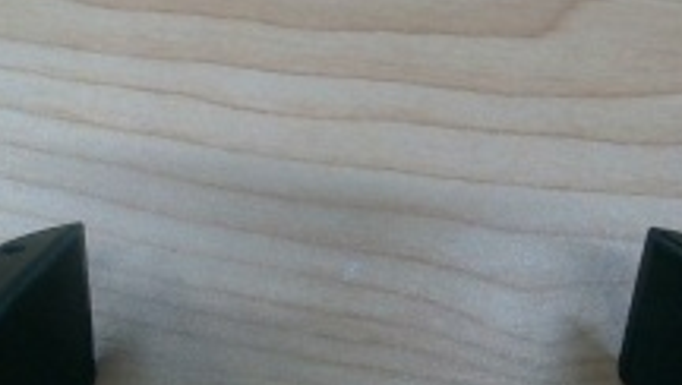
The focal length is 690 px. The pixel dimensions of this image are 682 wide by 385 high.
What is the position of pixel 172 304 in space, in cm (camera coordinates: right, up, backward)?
(-3.2, -2.1, -12.5)

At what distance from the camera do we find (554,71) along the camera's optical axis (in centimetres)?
14.7

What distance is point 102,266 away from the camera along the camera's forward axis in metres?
0.13

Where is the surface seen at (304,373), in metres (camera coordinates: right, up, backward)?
(-0.007, -0.033, -0.123)

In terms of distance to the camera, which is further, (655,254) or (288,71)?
(288,71)

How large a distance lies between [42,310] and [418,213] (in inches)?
2.96

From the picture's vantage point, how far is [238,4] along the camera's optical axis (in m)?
0.15

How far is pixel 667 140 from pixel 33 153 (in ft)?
0.42

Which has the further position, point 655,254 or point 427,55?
point 427,55

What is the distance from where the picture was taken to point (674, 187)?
0.14 m

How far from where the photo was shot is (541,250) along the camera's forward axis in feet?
0.43

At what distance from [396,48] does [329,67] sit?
15mm

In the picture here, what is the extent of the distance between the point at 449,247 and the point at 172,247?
5.3 cm

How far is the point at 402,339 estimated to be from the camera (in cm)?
12.6

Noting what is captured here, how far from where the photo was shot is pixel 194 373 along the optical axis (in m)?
0.12

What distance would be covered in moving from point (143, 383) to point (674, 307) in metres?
0.09

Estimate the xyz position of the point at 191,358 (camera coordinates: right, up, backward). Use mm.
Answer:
(-28, -30, -122)

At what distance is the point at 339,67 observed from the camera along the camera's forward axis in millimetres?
144

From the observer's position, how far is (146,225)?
130 millimetres

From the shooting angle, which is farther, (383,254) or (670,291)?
(383,254)

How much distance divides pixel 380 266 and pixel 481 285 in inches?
0.75
